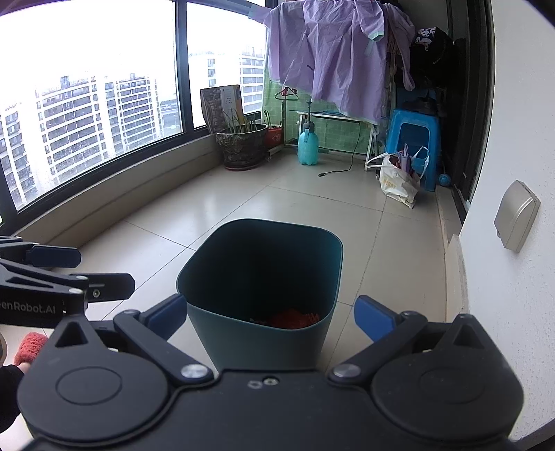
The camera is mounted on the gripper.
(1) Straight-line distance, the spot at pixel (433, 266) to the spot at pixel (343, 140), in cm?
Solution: 105.8 cm
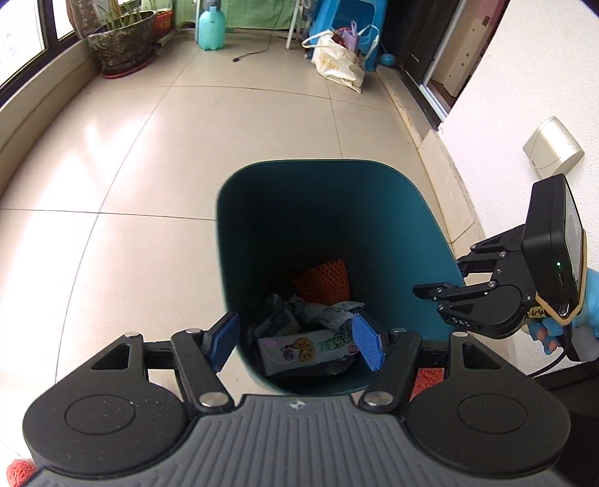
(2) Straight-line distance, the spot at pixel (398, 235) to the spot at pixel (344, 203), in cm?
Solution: 8.0 cm
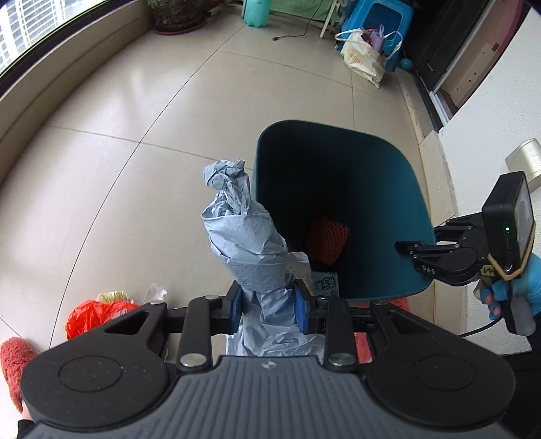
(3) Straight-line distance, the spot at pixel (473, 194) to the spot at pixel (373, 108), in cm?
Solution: 52.6 cm
